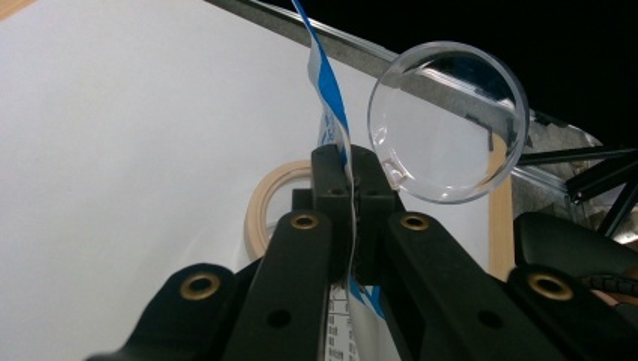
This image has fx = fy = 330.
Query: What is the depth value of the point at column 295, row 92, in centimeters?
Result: 35
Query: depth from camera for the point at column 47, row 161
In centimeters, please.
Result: 25
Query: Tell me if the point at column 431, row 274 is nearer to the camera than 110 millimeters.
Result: Yes
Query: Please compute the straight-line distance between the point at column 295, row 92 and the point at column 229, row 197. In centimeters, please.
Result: 14
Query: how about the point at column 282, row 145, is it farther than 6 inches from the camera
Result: Yes
